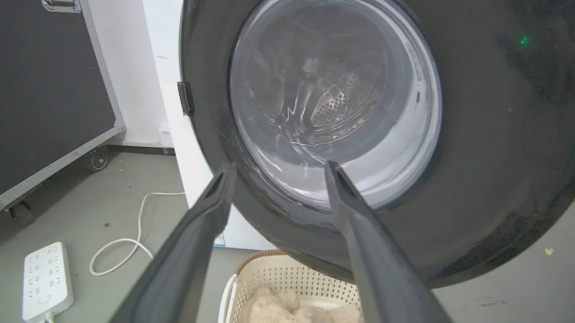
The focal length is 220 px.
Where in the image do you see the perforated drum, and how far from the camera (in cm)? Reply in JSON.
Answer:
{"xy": [337, 103], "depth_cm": 44.1}

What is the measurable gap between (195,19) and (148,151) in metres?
1.04

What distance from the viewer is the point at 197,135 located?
1.392 feet

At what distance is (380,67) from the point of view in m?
0.40

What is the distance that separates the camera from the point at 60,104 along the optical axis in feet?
2.60

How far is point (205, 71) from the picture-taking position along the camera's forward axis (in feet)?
1.24

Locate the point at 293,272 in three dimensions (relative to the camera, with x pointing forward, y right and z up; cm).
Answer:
(50.3, 1.8, -27.0)

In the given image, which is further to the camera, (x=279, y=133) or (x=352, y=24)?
(x=279, y=133)

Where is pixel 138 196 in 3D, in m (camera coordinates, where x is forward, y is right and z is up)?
(0.875, -0.593, -0.164)

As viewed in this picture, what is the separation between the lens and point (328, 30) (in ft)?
1.22

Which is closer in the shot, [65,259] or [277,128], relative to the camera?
[277,128]

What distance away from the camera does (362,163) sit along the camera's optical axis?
1.538 feet

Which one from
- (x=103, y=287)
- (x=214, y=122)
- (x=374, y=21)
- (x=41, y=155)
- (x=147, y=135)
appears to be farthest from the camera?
(x=147, y=135)

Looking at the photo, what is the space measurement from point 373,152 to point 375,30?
0.752 ft

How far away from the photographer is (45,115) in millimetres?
744

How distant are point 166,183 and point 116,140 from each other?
1.582ft

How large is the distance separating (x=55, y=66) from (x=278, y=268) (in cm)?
105.7

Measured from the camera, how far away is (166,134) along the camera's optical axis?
108.7 cm
